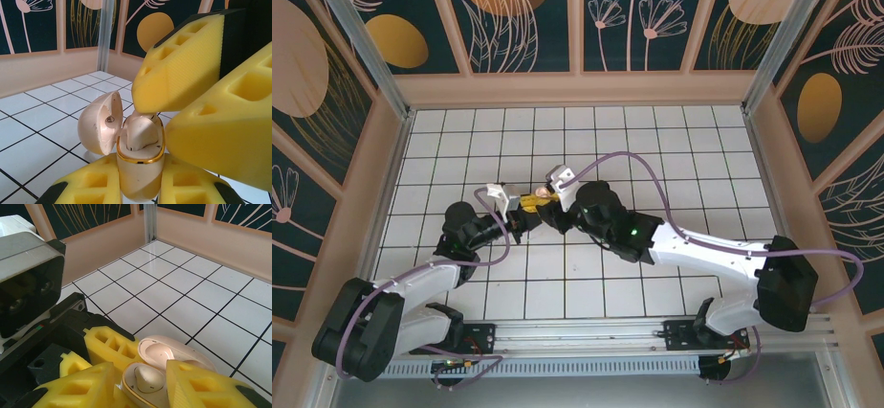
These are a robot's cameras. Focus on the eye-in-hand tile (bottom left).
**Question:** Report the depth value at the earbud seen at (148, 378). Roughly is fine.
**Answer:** About 10 centimetres

